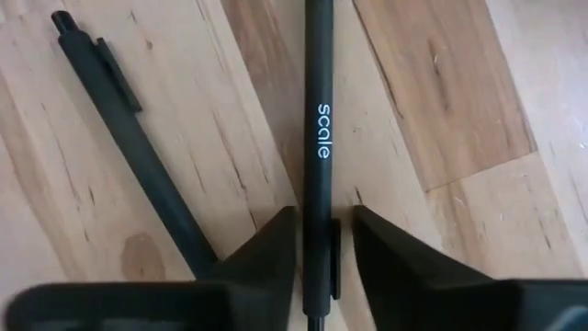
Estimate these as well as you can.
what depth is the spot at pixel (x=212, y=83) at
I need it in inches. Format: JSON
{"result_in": 3.1}
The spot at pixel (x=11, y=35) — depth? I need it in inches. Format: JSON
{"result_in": 3.2}
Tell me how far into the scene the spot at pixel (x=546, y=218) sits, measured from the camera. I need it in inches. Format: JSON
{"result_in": 3.2}
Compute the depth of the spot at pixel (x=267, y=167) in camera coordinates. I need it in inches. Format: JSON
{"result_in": 3.2}
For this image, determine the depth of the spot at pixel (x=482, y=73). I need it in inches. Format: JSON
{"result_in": 3.1}
